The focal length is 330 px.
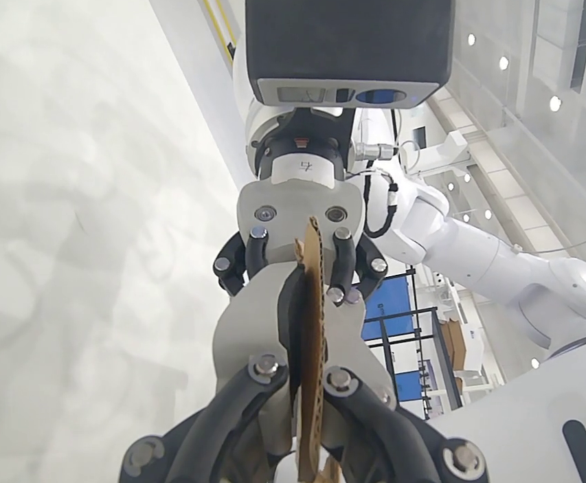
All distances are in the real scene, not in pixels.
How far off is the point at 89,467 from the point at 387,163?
0.314 metres

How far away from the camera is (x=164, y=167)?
0.421m

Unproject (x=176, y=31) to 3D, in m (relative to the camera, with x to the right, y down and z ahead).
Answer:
(-0.683, -1.230, 2.103)

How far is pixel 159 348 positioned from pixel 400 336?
3.052 m

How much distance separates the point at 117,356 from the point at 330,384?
254 millimetres

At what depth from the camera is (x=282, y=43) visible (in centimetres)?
11.0

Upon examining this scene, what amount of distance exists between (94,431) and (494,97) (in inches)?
273.87

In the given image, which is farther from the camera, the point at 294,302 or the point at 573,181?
the point at 573,181

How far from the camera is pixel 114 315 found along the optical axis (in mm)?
281

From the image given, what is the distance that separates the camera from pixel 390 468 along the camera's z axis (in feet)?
0.192

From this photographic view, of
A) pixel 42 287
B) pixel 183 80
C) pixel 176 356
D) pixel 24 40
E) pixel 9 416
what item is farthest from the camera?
pixel 183 80

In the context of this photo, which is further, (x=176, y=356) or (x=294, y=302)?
(x=176, y=356)

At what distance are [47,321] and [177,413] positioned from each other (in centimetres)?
16.5

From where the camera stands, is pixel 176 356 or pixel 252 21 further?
pixel 176 356

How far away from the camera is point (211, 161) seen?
0.569 m

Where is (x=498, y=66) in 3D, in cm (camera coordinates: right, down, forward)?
(332.2, -283.2, 546.4)

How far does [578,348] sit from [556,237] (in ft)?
18.689

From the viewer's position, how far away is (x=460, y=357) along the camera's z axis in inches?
72.25

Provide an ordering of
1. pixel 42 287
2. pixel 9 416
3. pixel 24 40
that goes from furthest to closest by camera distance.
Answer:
pixel 24 40 > pixel 42 287 > pixel 9 416

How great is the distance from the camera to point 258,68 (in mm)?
111

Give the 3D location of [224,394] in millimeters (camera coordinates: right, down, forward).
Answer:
(-17, 37, 76)

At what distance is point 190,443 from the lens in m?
0.064

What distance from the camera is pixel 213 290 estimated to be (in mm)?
467
